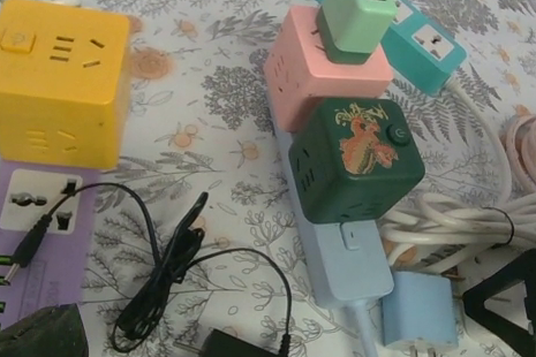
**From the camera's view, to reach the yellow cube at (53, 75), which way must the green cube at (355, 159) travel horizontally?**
Left.

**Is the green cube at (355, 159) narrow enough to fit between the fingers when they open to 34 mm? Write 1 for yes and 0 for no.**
0

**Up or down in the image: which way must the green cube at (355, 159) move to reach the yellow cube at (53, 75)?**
Up.

